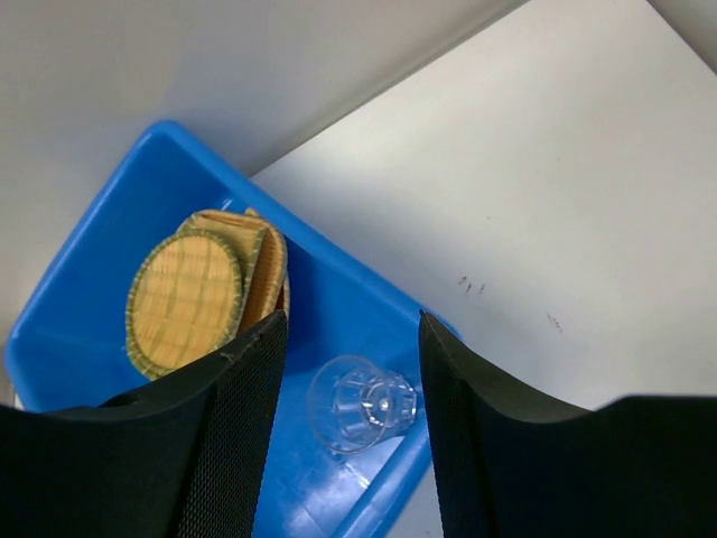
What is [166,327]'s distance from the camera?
531 mm

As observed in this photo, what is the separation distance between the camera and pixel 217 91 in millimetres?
533

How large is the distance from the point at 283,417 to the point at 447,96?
0.432 metres

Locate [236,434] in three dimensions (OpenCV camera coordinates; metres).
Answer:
(-0.029, 0.037, 0.096)

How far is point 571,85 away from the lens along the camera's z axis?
1.547ft

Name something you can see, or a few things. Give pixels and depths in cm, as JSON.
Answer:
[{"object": "cup", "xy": [361, 400], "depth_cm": 42.6}]

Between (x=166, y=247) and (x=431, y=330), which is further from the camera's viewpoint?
(x=166, y=247)

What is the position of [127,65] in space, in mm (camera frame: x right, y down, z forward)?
(-260, -216, 469)

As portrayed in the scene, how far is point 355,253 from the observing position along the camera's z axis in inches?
20.99

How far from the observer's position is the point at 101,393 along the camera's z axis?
1.873ft

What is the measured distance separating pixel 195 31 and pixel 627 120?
0.456m

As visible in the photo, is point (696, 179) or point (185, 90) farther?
point (185, 90)

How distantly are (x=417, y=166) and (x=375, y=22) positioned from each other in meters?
0.177

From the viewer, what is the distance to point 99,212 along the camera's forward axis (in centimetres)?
54.9

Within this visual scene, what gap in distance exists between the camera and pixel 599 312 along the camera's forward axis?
399mm

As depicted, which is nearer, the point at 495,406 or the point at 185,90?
the point at 495,406

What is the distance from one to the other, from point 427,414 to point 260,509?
1.499 feet

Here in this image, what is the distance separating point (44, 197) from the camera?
23.06 inches
